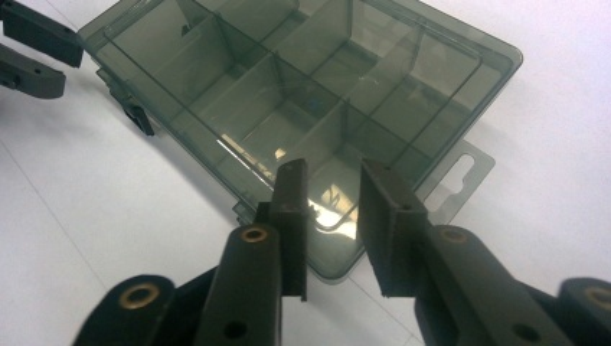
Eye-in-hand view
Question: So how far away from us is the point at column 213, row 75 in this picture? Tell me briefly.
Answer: 0.207 m, roughly.

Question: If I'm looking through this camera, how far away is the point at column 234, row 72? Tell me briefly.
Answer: Depth: 0.211 m.

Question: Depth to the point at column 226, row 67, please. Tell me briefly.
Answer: Roughly 0.209 m from the viewpoint.

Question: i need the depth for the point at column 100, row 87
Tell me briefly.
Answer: 0.226 m, roughly.

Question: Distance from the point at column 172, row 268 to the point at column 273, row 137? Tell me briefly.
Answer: That's roughly 0.091 m.

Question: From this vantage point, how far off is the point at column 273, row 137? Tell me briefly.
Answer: About 0.182 m.

